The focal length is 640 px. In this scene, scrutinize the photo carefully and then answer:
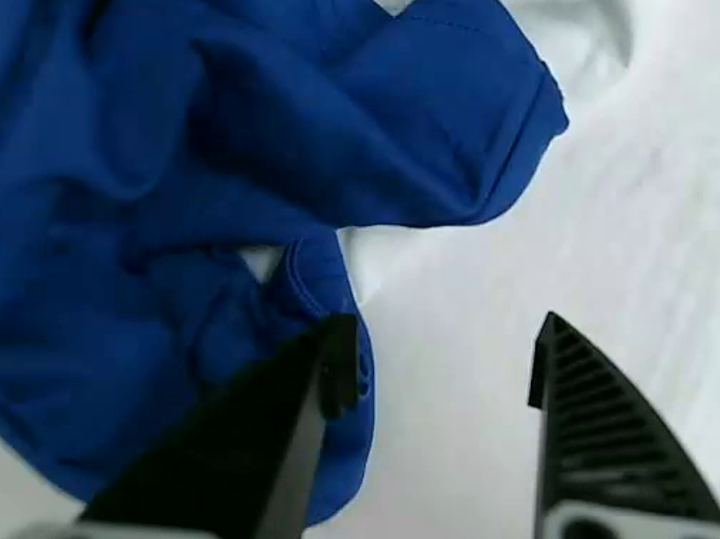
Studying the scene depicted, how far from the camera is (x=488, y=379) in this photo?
232 millimetres

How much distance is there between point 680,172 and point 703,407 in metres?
0.079

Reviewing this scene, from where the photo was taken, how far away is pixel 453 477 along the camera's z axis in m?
0.238

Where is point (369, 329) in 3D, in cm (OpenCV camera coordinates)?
(0.3, 2.2, 24.0)

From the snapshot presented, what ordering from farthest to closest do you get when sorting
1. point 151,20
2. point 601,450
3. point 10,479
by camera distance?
point 10,479, point 151,20, point 601,450

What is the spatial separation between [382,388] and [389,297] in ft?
0.112

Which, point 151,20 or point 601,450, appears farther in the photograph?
point 151,20

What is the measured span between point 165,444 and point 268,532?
0.069ft

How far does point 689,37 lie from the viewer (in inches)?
7.82

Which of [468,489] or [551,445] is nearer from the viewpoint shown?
[551,445]

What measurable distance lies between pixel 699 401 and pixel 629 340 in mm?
29

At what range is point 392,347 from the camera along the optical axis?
0.240 m

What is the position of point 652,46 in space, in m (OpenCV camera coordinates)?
(0.094, -0.072, 0.201)

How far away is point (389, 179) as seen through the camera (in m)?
0.185

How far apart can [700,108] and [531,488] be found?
142 millimetres

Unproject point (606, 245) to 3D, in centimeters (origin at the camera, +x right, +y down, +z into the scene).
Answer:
(8.5, -0.8, 21.8)

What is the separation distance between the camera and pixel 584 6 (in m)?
0.198

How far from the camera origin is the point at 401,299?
0.776 feet

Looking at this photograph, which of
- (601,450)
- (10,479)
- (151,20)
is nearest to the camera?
(601,450)

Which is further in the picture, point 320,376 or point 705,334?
point 705,334

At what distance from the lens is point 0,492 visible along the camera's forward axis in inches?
11.51

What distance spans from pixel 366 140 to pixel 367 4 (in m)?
0.061

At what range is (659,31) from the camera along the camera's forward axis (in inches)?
7.85
